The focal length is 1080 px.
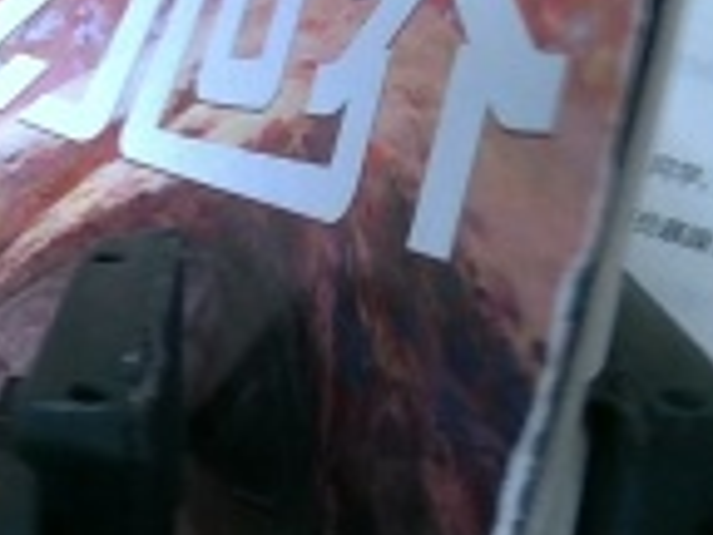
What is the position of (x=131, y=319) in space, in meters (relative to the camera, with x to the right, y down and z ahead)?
(-0.018, 0.004, 0.086)

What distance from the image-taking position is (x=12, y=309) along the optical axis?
14.0 cm

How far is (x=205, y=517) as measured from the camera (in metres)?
0.098

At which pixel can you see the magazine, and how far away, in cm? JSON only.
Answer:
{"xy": [195, 116], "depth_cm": 12.5}

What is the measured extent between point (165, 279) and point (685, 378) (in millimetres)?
44

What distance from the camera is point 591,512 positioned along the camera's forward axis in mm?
78

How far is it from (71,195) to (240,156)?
0.135 ft

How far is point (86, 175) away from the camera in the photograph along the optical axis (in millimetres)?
144

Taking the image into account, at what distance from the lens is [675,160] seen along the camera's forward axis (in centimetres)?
13.2

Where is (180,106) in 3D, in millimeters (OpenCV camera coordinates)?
(-21, -19, 129)

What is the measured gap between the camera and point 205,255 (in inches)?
4.43

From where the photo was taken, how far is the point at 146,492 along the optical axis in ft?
0.243

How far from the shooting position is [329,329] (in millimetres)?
92

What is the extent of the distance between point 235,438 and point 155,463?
22 millimetres
